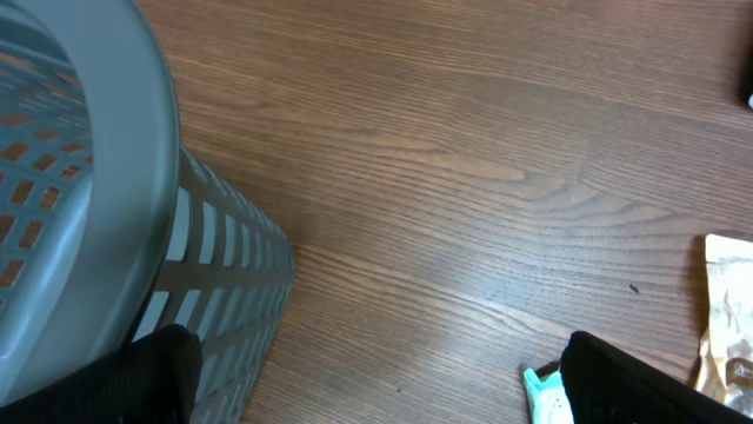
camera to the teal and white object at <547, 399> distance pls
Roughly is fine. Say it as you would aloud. Thirty centimetres.
